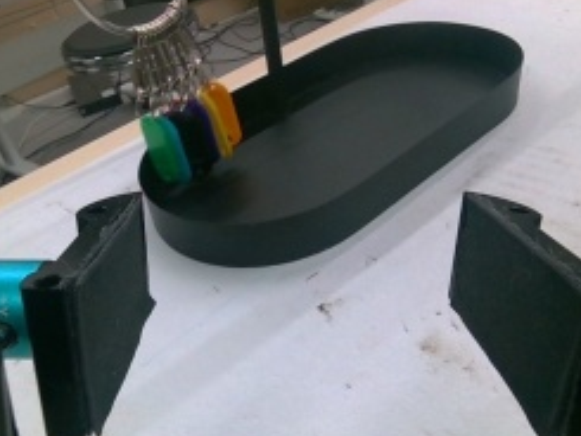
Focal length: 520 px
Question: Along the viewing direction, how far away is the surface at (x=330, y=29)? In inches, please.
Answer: 22.7 inches

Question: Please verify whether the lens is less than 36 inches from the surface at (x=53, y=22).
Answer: no

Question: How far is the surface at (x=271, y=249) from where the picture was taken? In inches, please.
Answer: 10.5 inches

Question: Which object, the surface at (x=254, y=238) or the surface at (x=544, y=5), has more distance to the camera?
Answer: the surface at (x=544, y=5)

